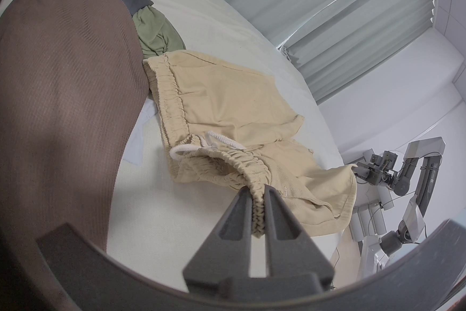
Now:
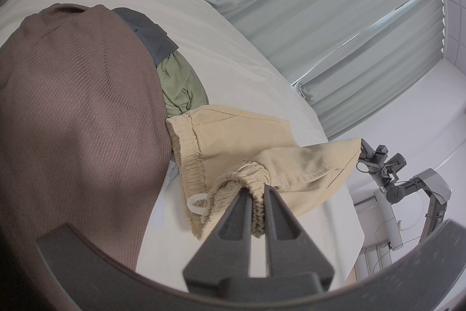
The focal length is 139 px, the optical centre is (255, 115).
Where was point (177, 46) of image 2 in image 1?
[151, 2]
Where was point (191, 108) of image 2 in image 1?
[167, 51]
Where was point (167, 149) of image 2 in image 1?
[144, 85]
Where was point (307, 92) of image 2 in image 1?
[293, 55]
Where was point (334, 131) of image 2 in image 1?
[321, 95]
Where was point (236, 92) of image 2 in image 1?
[215, 46]
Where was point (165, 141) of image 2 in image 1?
[142, 78]
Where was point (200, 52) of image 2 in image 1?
[176, 10]
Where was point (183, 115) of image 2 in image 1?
[159, 56]
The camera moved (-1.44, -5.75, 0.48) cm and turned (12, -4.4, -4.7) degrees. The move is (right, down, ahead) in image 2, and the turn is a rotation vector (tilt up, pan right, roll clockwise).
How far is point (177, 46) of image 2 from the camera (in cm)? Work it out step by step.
Match in image 1: (151, 2)
Lens distortion: too large to triangulate
Estimated depth ≈ 24.2 cm
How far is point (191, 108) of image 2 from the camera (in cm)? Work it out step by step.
Match in image 1: (167, 51)
Lens distortion: too large to triangulate
Estimated depth ≈ 20.7 cm
